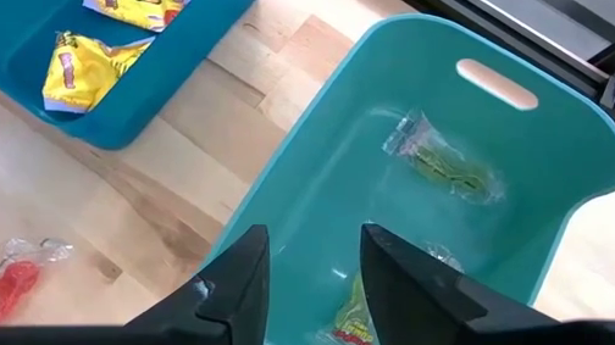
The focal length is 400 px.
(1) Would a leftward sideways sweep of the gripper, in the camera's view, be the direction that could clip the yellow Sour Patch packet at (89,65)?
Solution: yes
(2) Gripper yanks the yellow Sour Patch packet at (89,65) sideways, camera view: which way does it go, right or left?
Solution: right
